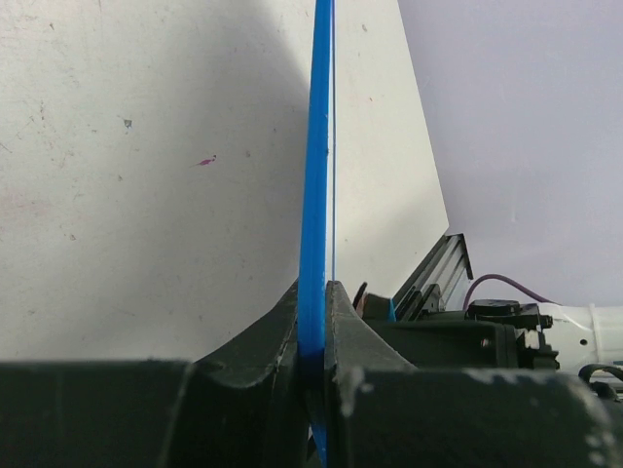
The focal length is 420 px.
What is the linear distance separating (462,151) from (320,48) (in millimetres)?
644

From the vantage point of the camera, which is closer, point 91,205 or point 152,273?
point 91,205

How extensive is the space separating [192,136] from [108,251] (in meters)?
0.092

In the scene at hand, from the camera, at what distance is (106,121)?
0.219m

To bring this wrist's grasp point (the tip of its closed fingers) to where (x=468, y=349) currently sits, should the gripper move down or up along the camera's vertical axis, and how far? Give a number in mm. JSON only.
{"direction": "down", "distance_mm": 43}

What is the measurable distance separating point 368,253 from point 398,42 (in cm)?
37.7

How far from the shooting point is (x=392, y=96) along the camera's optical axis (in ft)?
1.925

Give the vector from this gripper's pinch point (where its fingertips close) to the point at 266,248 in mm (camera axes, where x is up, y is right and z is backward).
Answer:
(8, -36, -161)

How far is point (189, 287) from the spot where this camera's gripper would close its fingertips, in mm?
123

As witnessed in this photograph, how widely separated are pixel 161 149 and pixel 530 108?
0.614 m

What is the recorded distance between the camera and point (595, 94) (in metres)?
0.602

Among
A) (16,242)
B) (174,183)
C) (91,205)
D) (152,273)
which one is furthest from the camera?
(174,183)

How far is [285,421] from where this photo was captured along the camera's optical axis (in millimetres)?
78

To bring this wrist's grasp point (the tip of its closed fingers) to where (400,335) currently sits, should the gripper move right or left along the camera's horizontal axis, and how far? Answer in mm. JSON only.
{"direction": "right", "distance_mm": 47}

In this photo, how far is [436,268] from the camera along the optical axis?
647 millimetres

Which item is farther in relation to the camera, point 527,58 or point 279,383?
point 527,58

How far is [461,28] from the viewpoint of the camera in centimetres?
66.5

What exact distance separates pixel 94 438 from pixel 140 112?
0.768 ft

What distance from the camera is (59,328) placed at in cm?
18.6

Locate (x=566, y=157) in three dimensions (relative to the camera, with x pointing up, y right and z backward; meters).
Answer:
(0.122, 0.406, -0.647)

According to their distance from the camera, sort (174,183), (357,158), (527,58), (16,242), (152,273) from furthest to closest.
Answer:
(527,58)
(357,158)
(174,183)
(152,273)
(16,242)

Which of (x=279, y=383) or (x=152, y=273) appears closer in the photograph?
(x=279, y=383)

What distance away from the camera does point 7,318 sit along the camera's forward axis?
0.561 ft

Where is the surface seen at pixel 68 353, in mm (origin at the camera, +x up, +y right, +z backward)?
(-52, -106, -188)

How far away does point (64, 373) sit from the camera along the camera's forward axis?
35mm

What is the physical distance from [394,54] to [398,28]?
0.068m

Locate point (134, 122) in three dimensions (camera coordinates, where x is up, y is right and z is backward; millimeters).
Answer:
(60, -95, -232)
